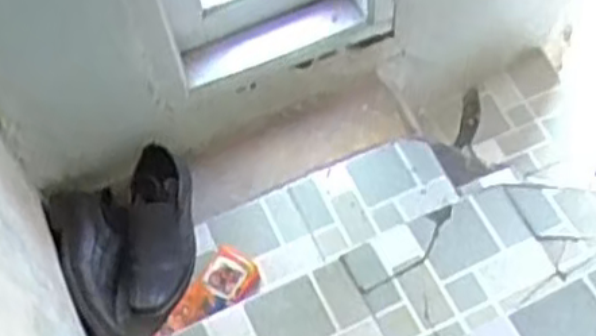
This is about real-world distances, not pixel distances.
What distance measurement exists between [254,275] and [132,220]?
21.5 cm

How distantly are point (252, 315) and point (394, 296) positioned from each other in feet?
0.63

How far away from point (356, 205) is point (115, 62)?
0.47 metres

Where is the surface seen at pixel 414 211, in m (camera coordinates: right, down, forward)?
(0.199, 0.074, 1.494)

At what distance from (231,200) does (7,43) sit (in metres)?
0.43

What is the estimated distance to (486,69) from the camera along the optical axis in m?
1.81

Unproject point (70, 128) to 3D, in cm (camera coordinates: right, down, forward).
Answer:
(-36.7, -6.4, 144.3)

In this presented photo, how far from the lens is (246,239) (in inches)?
55.86

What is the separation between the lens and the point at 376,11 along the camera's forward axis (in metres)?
1.53

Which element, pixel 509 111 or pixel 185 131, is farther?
pixel 509 111

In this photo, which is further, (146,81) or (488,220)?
(146,81)

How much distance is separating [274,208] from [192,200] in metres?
0.14

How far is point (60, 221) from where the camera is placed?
1.33 m

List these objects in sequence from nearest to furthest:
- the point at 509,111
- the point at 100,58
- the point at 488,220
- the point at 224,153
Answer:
1. the point at 488,220
2. the point at 100,58
3. the point at 224,153
4. the point at 509,111

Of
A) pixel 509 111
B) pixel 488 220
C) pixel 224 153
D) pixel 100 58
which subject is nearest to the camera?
pixel 488 220

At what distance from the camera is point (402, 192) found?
59.13 inches

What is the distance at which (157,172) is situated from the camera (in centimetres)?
142.0

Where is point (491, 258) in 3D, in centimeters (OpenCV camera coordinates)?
(26.1, 12.2, 117.8)

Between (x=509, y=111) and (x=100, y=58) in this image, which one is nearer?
(x=100, y=58)

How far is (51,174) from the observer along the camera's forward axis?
4.599 feet

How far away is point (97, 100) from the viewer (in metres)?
1.41

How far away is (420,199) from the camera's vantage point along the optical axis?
1.49m

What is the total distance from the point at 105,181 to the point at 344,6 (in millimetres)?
515
